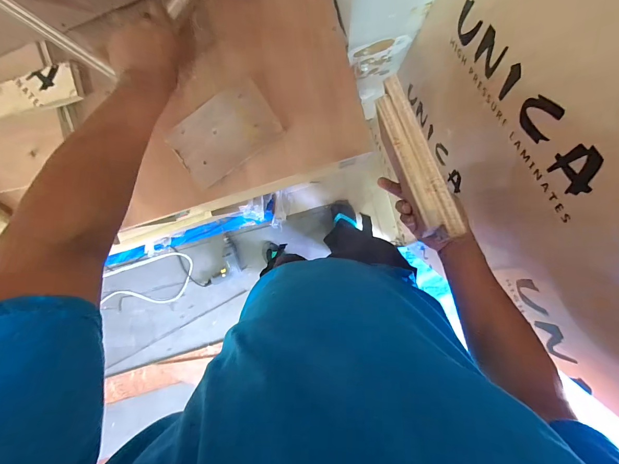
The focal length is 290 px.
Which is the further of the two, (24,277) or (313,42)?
(313,42)

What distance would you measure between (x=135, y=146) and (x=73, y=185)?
89 mm

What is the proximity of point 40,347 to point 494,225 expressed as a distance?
1.847 ft

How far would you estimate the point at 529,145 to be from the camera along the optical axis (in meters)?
0.35

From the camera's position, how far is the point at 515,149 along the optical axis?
0.37 meters

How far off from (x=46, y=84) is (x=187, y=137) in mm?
268

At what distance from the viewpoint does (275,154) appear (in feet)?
1.83

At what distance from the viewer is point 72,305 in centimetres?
21.1

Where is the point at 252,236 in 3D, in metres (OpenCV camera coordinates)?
(-0.287, 0.023, 1.442)

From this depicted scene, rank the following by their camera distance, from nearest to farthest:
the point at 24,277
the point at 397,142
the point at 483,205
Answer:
1. the point at 24,277
2. the point at 397,142
3. the point at 483,205

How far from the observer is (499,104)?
15.15 inches

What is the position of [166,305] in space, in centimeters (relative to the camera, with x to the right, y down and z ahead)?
(-77.7, 39.8, 155.8)

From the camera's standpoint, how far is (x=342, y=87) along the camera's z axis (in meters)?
0.52

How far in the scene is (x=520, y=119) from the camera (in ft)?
1.16

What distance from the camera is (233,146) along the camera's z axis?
0.55 meters

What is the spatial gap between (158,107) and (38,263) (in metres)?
0.24

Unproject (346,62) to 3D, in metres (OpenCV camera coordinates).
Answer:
(0.066, -0.312, 0.527)

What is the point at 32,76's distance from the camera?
50.9 cm

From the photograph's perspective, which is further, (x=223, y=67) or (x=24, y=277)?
(x=223, y=67)

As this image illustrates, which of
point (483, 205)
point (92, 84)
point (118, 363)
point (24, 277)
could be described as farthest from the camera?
point (118, 363)

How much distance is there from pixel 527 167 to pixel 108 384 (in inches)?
84.01

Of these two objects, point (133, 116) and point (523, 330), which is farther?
point (523, 330)

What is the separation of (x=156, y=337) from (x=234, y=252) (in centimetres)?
70.2
